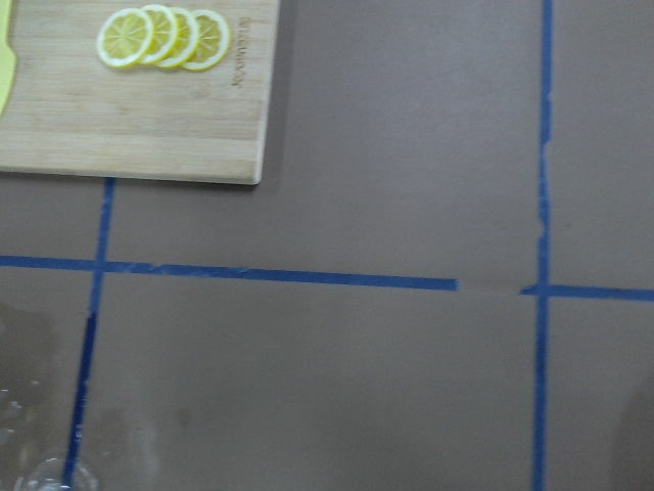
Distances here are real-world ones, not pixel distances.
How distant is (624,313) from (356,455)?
0.845 ft

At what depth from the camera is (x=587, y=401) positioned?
39.2cm

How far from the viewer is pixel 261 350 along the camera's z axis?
16.35 inches

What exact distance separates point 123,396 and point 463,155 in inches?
14.64

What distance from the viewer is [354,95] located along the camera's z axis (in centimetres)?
44.4

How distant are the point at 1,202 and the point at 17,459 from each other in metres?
0.237

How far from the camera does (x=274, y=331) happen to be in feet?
1.368

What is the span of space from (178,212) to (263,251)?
3.48 inches

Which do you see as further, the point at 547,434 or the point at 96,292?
the point at 96,292

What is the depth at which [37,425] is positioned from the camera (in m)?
0.418

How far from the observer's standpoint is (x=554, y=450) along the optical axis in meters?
0.389

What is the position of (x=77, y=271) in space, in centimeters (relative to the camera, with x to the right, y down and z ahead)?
(-23.2, 2.6, 43.6)

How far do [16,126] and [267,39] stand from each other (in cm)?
24.9

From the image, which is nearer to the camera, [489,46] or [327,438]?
[327,438]

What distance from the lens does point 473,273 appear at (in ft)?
1.356

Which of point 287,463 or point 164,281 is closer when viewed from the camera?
point 287,463

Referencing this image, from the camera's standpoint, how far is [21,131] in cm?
44.2

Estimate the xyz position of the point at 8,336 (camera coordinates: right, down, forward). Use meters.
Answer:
(-0.293, 0.084, 0.432)

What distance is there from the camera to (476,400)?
0.398 meters

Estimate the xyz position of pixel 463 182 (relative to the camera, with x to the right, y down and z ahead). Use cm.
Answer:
(12.2, -5.5, 42.5)

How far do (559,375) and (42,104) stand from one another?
52.6cm
